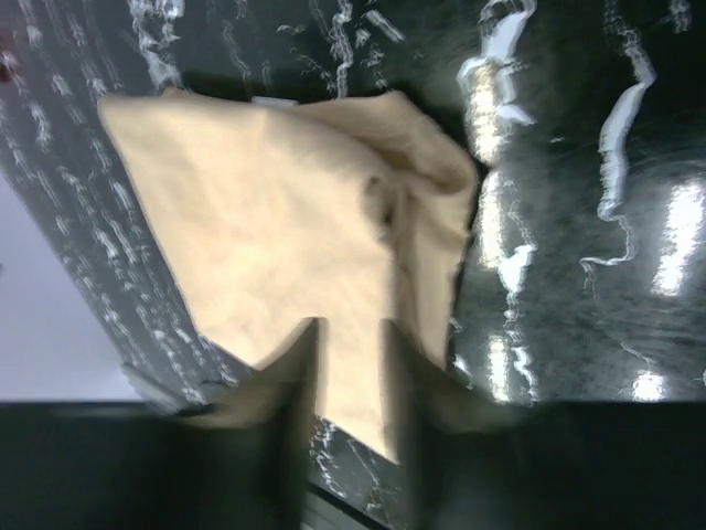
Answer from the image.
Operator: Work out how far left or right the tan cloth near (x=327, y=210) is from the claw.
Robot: 1.2 cm to the left
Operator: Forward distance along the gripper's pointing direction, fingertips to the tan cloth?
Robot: roughly 6.8 cm
